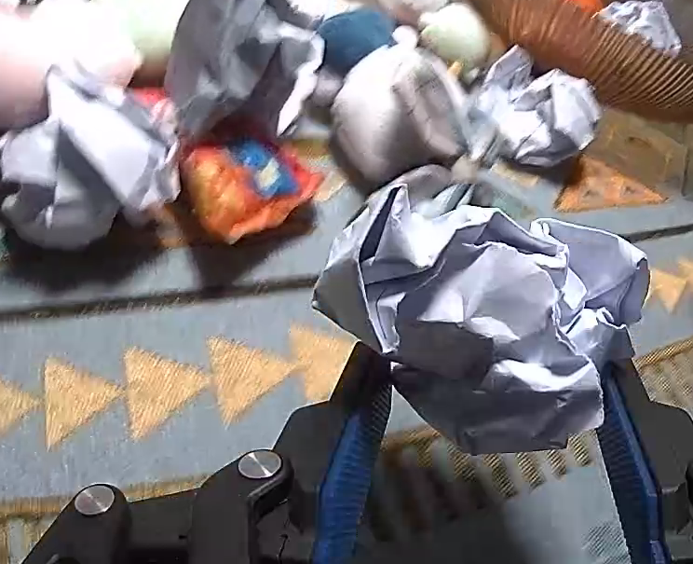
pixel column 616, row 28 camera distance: 22.1cm
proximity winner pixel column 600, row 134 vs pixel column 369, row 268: pixel column 369, row 268
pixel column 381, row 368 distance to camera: 11.1cm
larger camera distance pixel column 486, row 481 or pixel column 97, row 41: pixel column 97, row 41
